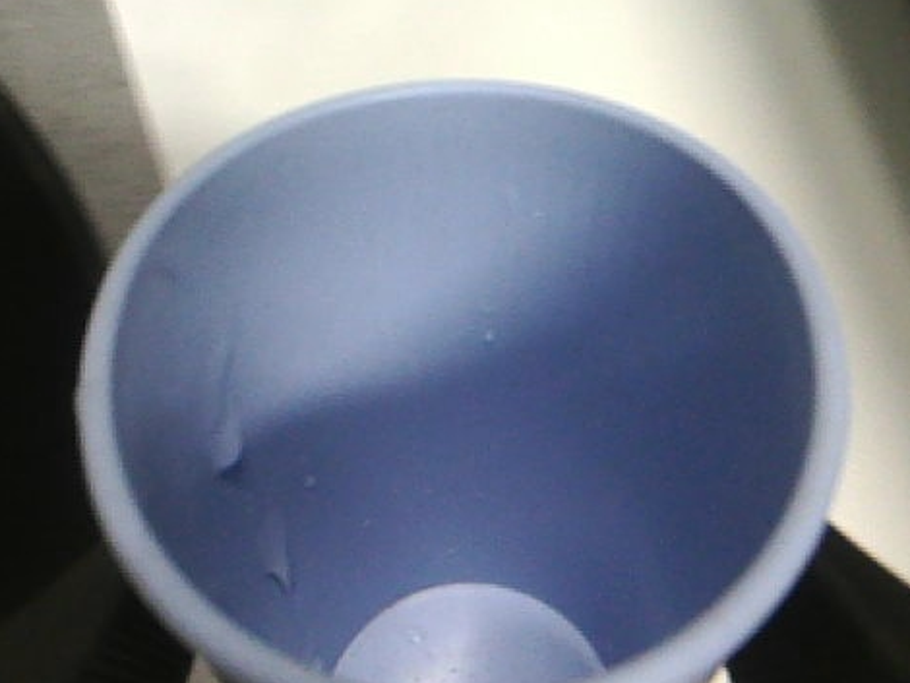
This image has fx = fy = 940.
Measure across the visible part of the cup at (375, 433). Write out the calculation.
Actual span ≈ 8.1 cm
Edges: (80, 433), (845, 433)
Span in pixels = 845 − 80 = 765 px
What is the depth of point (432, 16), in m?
0.357
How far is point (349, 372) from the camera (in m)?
0.158
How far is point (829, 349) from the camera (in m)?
0.109
